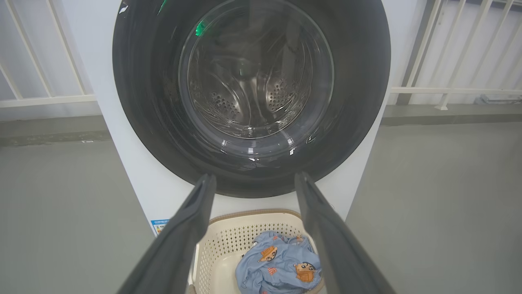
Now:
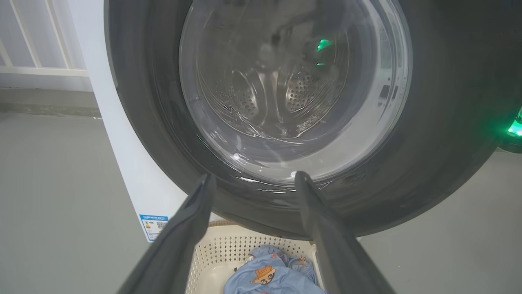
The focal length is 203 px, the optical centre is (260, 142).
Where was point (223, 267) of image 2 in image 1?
[231, 257]
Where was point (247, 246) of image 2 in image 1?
[250, 235]
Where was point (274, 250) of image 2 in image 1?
[274, 234]
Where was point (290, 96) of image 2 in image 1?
[270, 98]
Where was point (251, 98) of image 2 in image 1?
[234, 104]
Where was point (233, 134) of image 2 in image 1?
[226, 137]
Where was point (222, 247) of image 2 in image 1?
[229, 239]
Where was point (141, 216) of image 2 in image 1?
[152, 222]
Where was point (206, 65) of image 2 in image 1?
[198, 83]
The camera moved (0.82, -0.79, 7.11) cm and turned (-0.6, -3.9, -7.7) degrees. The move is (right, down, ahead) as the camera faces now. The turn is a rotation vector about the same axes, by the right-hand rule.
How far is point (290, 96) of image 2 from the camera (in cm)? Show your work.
In image 1: (270, 98)
Lens distortion: small
Corrected for the turn = (270, 98) rotated by (0.6, 3.9, 7.7) degrees = (290, 98)
Shift in y = 98 - 96 = 2 px, too small to triangulate
Estimated depth: about 37.0 cm
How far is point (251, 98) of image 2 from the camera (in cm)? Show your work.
In image 1: (234, 104)
Lens distortion: small
Corrected for the turn = (234, 104) rotated by (0.6, 3.9, 7.7) degrees = (253, 100)
Shift in x = 253 - 251 = 2 px, too small to triangulate
Estimated depth: about 37.0 cm
